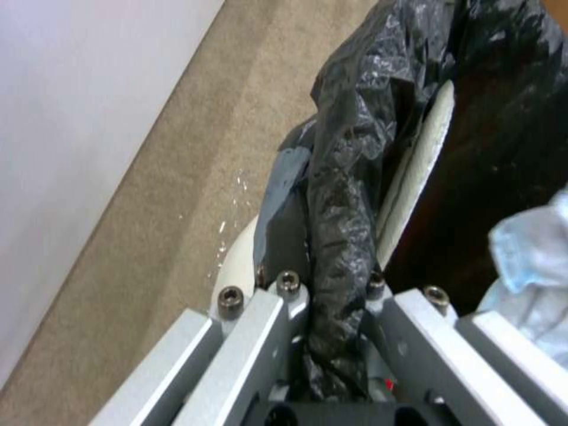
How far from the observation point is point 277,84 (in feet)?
2.489

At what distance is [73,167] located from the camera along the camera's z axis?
419mm

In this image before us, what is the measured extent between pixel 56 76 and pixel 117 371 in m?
0.316

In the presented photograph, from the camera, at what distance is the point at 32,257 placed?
0.389 m

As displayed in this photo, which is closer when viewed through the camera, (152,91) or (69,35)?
(69,35)

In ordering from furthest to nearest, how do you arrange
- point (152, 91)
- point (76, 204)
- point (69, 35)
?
point (152, 91) > point (76, 204) > point (69, 35)

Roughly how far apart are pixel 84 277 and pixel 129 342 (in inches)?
4.51

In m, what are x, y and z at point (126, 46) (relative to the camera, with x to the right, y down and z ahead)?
(-0.252, -0.200, 0.466)

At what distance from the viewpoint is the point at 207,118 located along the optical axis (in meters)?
0.655

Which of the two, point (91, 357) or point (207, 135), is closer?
point (91, 357)

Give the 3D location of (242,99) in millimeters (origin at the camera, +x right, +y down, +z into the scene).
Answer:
(-99, -203, 701)

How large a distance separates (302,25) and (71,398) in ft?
2.828

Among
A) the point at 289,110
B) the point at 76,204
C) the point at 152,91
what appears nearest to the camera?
the point at 76,204

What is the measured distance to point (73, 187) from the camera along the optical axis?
0.430 m

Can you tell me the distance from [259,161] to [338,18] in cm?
54.7

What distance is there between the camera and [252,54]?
0.776 m

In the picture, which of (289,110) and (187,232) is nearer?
(187,232)

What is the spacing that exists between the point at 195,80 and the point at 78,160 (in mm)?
331

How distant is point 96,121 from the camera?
0.441 m

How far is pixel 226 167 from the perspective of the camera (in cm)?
61.4

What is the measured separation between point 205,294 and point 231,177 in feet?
0.636

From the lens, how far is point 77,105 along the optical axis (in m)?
0.396

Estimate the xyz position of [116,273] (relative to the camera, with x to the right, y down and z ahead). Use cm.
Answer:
(-28.1, 7.8, 48.7)
